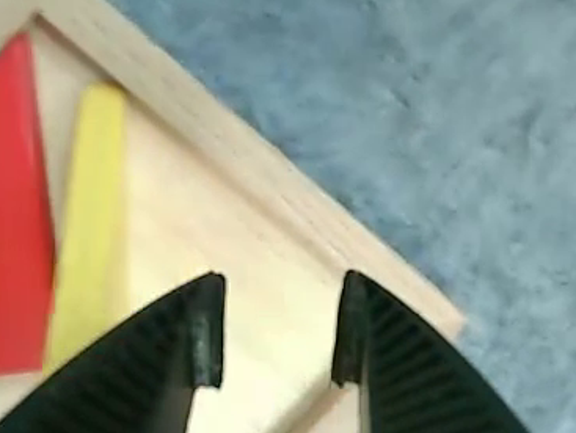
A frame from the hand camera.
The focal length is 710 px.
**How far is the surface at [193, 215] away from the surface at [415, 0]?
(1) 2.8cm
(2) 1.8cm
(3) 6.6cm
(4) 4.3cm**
3

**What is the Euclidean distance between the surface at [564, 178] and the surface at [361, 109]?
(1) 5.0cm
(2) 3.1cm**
1

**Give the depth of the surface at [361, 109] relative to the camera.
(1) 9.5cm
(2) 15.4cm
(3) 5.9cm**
2

